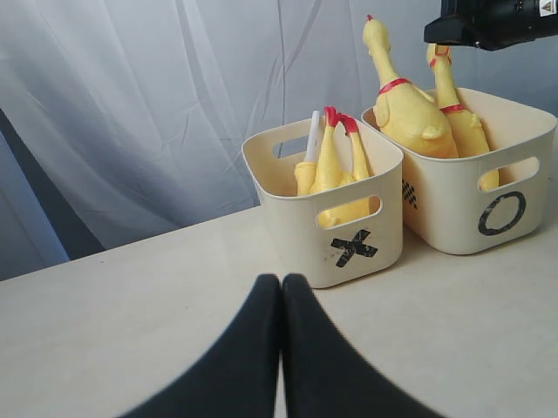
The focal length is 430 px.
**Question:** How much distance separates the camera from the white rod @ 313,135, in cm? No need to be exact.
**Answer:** 68 centimetres

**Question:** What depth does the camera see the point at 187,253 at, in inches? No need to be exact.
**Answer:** 27 inches

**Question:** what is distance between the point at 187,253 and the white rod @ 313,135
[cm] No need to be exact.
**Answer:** 27 centimetres

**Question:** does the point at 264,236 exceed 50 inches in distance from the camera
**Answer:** nope

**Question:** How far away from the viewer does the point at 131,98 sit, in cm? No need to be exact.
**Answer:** 81 centimetres

